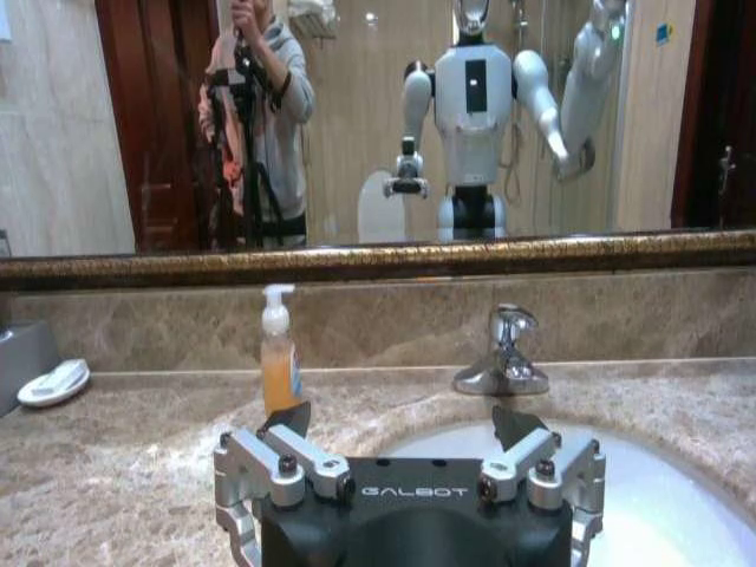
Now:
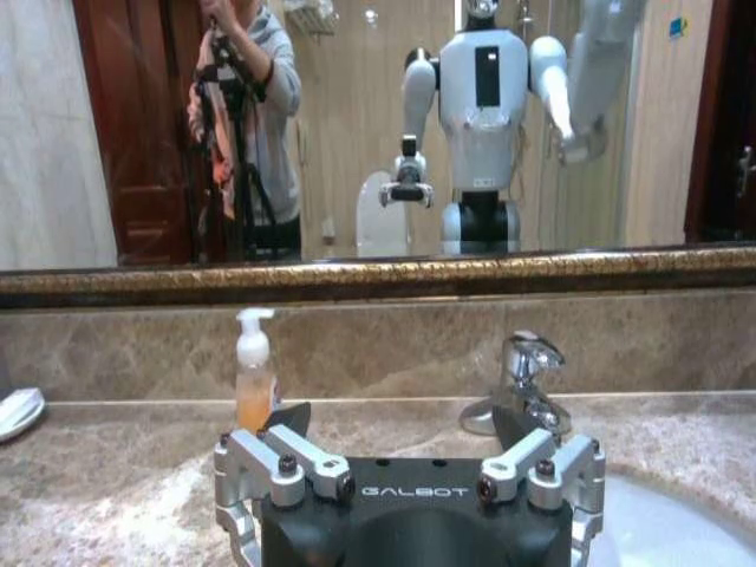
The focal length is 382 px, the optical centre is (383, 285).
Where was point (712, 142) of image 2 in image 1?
[695, 142]
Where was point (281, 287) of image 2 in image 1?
[298, 269]
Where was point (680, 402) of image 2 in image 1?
[644, 368]
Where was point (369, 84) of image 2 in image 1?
[370, 85]
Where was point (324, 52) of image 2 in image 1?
[326, 55]
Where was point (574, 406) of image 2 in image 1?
[553, 372]
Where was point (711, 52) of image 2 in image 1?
[694, 57]
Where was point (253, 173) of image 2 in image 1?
[262, 172]
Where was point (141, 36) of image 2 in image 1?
[153, 41]
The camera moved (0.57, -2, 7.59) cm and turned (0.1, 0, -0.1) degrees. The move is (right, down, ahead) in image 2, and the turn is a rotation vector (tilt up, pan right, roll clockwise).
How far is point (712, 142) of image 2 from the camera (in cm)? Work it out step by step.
In image 1: (695, 142)
Lens distortion: small, but non-square pixels can throw off triangulation
Estimated depth ≈ 133.1 cm
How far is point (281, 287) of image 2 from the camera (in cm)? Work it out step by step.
In image 1: (298, 269)
Lens distortion: small
Corrected for the turn = (298, 269) rotated by (-0.1, 0, 0.1) degrees = (298, 270)
Disparity in x = 298 - 281 = 17 px
Pixels from centre = 298 - 383 = -85 px
Depth = (focal length · move right - pixels from centre · move ahead) / disparity = (382 · 0.57 - (-85) · 7.59) / 17 = (217.74 - (-645.15)) / 17 = 862.89 / 17 = 50.8 cm
